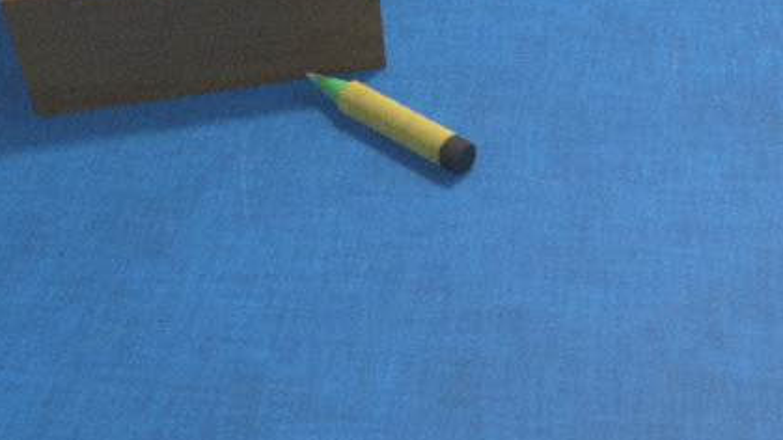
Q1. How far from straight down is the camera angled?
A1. around 48°

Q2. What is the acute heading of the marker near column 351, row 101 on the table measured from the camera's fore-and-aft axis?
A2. around 42°

